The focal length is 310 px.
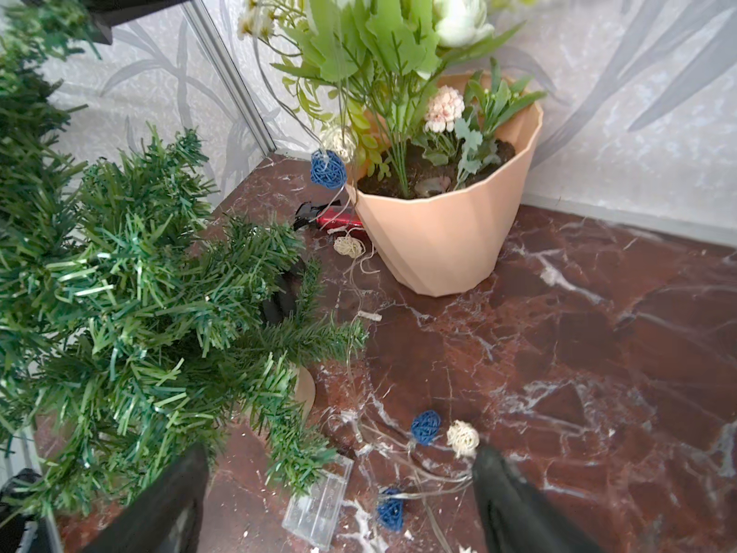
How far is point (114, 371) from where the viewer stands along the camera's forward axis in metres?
0.158

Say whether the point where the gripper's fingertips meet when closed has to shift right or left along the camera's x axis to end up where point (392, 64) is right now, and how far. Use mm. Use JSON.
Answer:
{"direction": "right", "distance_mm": 28}

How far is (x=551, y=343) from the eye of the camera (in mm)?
362

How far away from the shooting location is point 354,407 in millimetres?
373

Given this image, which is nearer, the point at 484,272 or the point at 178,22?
the point at 484,272

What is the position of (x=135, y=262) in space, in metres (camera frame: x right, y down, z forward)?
(-0.118, -0.007, 0.146)

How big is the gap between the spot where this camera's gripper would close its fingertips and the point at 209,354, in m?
0.136

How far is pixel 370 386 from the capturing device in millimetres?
382

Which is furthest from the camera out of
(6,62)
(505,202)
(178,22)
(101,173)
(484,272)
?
(178,22)

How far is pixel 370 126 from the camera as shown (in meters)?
0.347

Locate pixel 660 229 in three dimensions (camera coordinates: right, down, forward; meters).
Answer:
(0.347, -0.052, 0.411)

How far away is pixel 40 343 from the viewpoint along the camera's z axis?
0.461 ft

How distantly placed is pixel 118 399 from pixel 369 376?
276 mm

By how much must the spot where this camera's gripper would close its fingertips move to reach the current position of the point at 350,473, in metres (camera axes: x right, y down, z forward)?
(-0.012, 0.146, 0.236)

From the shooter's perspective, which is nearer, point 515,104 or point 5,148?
point 5,148

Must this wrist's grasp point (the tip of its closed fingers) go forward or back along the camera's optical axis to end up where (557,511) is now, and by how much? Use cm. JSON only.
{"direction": "back", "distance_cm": 2.3}

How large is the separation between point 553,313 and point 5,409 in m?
0.468

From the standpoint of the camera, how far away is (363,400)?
37.5 centimetres

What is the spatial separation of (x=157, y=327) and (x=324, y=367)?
0.884 ft

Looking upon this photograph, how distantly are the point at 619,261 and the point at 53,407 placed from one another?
0.528 m

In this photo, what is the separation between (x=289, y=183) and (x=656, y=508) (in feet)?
2.242

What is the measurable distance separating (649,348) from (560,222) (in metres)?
0.173

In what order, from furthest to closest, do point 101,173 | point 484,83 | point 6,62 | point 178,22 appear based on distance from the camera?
point 178,22, point 484,83, point 101,173, point 6,62

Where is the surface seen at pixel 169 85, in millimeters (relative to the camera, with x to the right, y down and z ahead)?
(-417, -371, 609)

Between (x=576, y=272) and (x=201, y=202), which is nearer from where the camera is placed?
(x=201, y=202)

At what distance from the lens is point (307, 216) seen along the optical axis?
1.802 feet

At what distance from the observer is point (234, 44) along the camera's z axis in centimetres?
62.5
